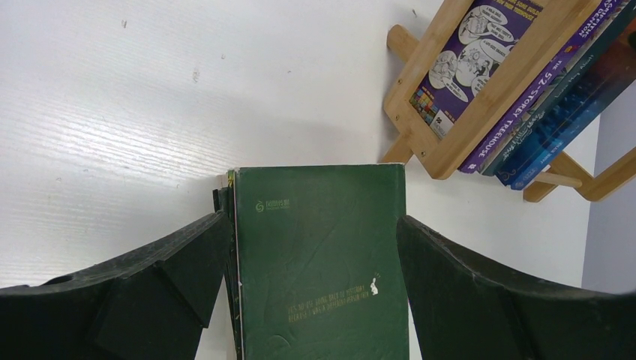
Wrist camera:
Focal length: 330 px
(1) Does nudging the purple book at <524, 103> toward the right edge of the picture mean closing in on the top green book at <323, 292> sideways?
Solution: No
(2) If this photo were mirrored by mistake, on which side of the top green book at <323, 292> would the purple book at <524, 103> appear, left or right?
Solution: Left
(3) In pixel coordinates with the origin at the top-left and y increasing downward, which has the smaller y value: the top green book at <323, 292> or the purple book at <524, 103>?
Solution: The purple book
